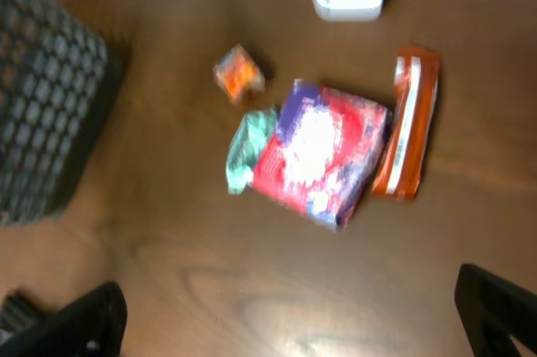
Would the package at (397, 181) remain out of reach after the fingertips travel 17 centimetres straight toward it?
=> Yes
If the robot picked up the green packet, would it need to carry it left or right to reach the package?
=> Right
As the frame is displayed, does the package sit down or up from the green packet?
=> Down
